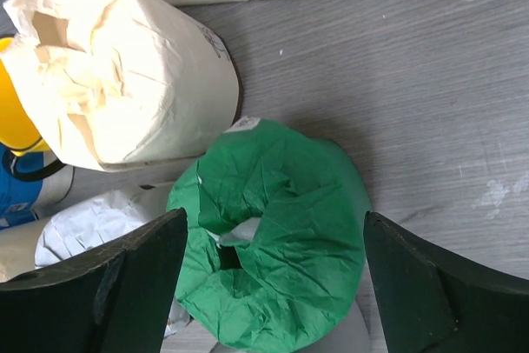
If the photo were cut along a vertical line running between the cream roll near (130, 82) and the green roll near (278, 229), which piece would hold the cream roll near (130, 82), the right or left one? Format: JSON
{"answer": "left"}

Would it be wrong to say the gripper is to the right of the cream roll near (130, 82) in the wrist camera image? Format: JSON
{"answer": "no"}

